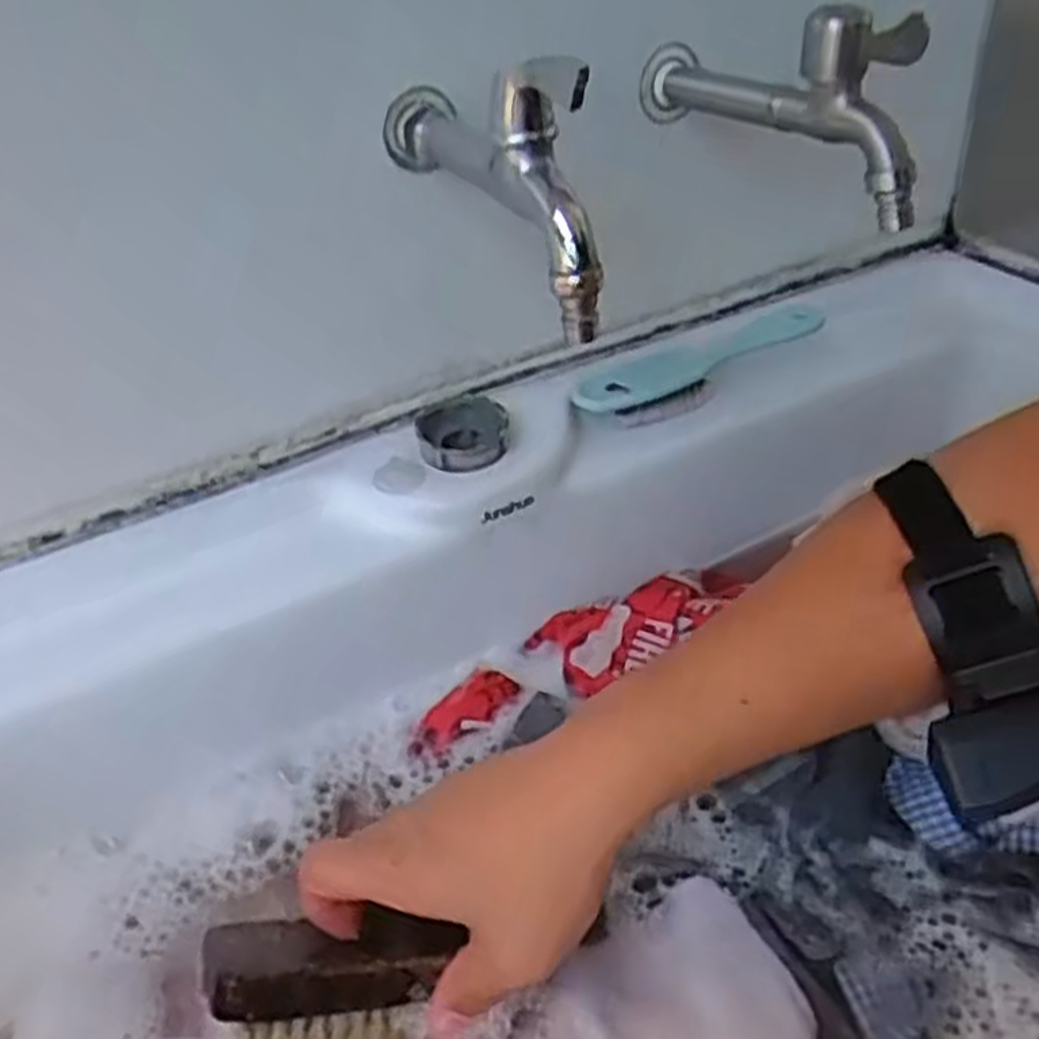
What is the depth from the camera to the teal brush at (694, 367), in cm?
61.6
